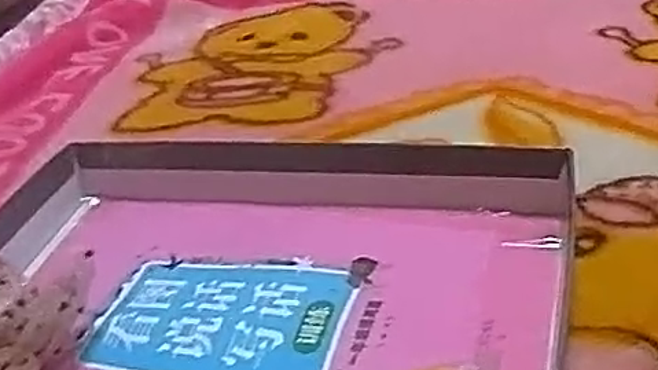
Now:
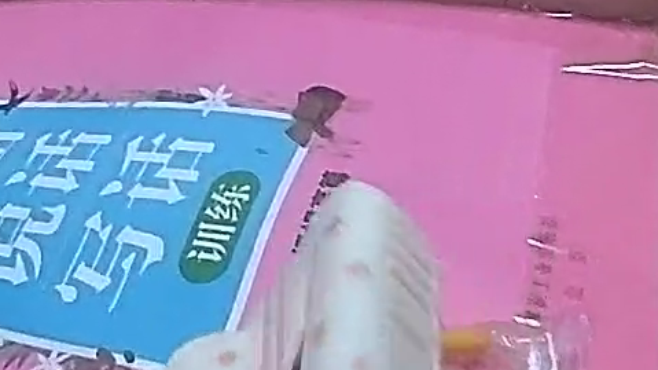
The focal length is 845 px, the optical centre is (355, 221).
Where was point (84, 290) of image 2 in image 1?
[239, 359]
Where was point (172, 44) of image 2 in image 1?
[271, 233]
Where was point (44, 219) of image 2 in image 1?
[209, 324]
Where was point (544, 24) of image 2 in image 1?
[491, 219]
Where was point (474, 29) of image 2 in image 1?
[450, 224]
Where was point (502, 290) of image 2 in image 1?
[461, 352]
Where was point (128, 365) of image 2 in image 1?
out of view
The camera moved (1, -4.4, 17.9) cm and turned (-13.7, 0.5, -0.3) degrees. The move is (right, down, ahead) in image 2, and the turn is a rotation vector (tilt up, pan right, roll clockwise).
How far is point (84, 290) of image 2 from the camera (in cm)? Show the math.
Match in image 1: (239, 359)
Lens distortion: too large to triangulate
Depth ~ 19.6 cm
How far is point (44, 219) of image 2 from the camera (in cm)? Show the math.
Match in image 1: (209, 324)
Lens distortion: too large to triangulate
Depth ~ 21.2 cm
